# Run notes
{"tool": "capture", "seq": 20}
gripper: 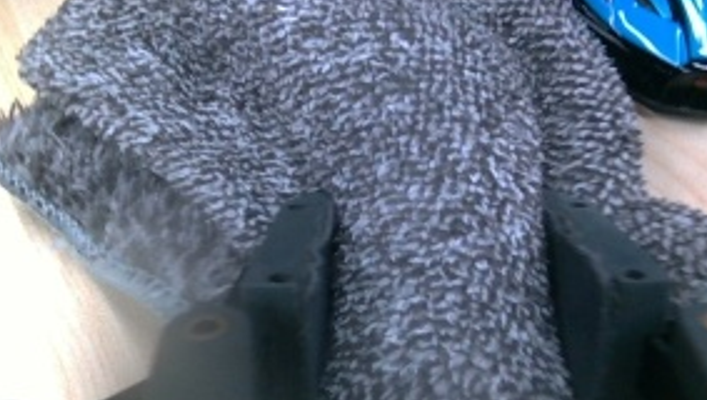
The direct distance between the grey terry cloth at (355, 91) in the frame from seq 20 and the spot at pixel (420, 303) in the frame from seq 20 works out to 40 millimeters.
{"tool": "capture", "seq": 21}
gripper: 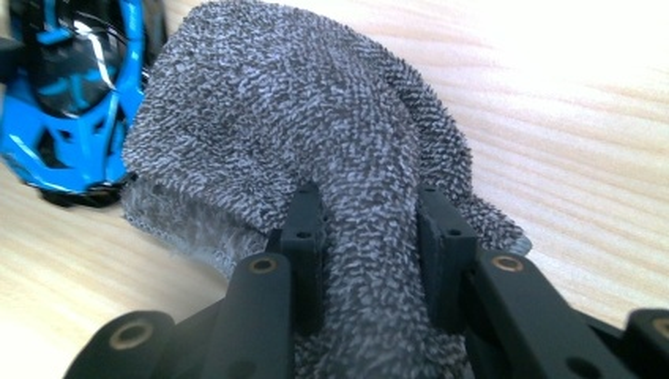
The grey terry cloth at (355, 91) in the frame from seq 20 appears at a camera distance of 98 millimeters.
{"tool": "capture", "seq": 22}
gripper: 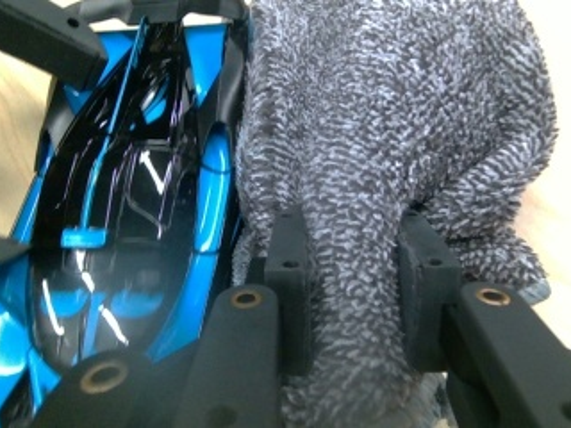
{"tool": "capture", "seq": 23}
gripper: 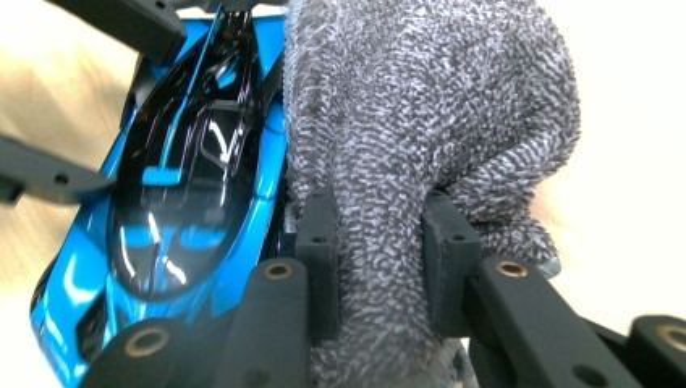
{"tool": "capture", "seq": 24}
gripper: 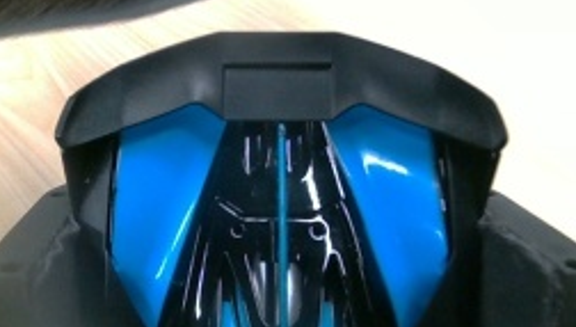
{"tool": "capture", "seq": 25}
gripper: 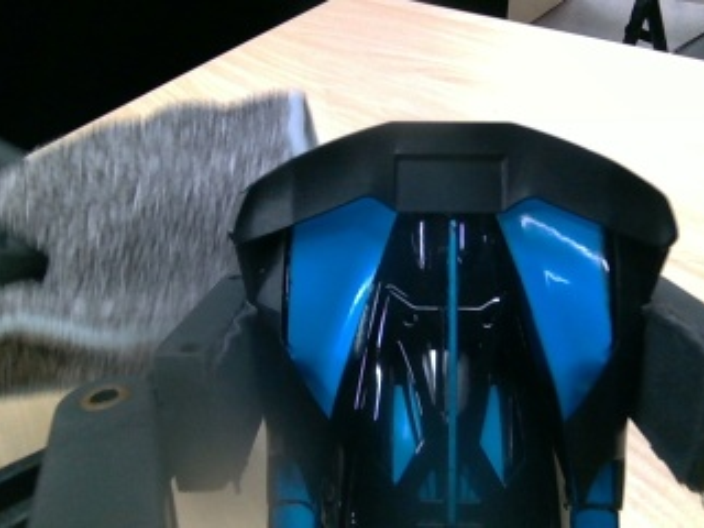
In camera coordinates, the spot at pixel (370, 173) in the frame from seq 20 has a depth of 94 millimeters.
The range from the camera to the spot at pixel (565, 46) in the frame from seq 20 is 104 millimeters.
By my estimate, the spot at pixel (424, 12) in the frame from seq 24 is 336 millimeters from the camera.
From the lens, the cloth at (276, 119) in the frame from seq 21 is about 97 millimeters away.
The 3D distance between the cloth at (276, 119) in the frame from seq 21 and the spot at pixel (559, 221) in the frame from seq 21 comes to 114 millimeters.
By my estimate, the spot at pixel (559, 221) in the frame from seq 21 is 132 millimeters from the camera.
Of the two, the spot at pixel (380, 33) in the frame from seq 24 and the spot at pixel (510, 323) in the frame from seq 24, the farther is the spot at pixel (380, 33) in the frame from seq 24.
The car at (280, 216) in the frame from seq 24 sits 77 millimeters from the camera.
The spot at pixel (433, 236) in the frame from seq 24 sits 77 millimeters from the camera.
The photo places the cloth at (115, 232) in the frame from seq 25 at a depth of 136 millimeters.
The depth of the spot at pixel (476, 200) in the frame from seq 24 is 80 millimeters.
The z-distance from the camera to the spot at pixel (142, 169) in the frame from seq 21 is 95 millimeters.
